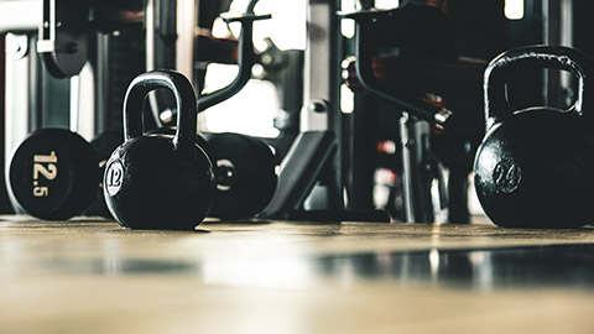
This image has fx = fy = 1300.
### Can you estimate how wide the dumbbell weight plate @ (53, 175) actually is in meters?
approximately 0.17 m

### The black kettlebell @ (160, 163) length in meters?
approximately 0.24 m

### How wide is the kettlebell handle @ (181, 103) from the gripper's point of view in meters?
approximately 0.12 m

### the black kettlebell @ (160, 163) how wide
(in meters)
approximately 0.16 m

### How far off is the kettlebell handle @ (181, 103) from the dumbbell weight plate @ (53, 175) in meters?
approximately 0.60 m

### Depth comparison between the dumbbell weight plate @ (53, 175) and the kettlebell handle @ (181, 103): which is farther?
the dumbbell weight plate

